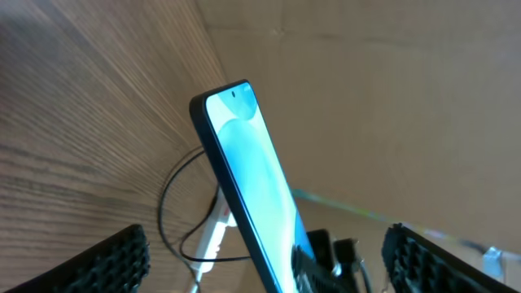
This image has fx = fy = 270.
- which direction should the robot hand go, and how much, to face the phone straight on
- left: 0.6 inches, up: 1.3 inches
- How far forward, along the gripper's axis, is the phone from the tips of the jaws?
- 1.8 inches
